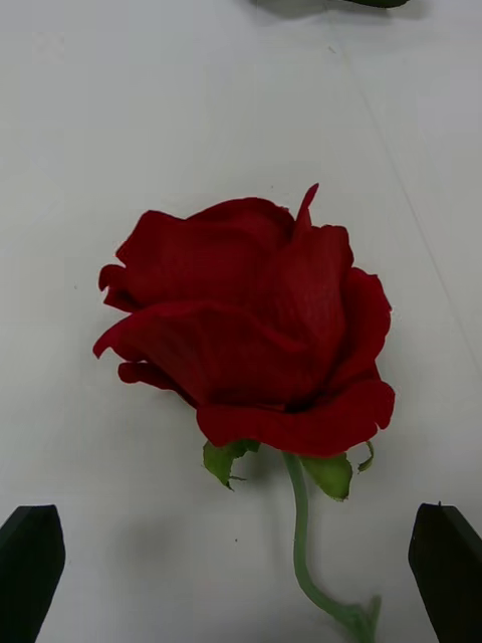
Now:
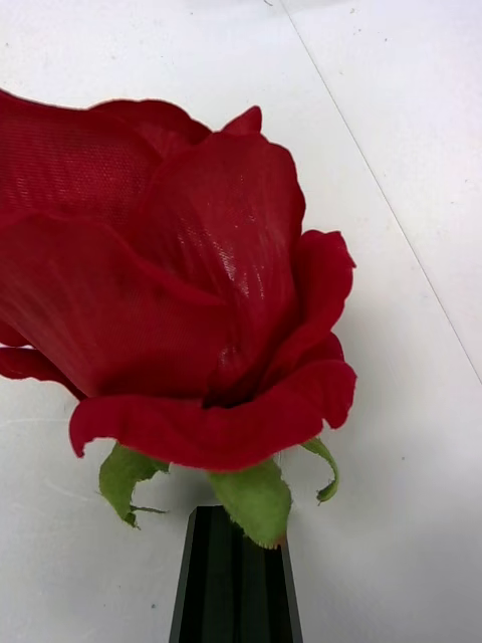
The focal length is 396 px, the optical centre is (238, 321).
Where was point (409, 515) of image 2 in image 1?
[424, 484]
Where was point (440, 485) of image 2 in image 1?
[448, 463]
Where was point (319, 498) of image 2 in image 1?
[359, 469]
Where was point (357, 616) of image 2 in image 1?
[382, 553]
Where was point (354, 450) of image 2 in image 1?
[386, 434]
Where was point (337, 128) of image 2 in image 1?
[384, 170]
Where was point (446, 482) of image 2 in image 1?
[453, 461]
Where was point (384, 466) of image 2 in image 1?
[407, 447]
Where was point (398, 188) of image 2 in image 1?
[431, 226]
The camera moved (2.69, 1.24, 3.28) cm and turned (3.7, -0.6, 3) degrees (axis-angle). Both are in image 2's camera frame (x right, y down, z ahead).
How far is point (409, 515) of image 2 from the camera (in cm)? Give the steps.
Same point in image 1: (424, 484)
Lens distortion: small
Corrected for the turn = (424, 484) rotated by (-3.7, 0.6, -3) degrees = (444, 505)
Disparity in x = 444 - 409 = 35 px
Pixels from centre = 444 - 238 = 206 px
Depth = (focal length * move right - pixels from centre * move ahead) / disparity = (396 * 2.69 - 206 * 3.28) / 35 = (1065.24 - 675.68) / 35 = 389.56 / 35 = 11.1 cm
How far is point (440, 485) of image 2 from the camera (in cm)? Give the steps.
Same point in image 1: (448, 463)
Lens distortion: small
Corrected for the turn = (448, 463) rotated by (-3.7, 0.6, -3) degrees = (467, 482)
Disparity in x = 467 - 440 = 27 px
Pixels from centre = 467 - 238 = 229 px
Depth = (focal length * move right - pixels from centre * move ahead) / disparity = (396 * 2.69 - 229 * 3.28) / 27 = (1065.24 - 751.12) / 27 = 314.12 / 27 = 11.6 cm
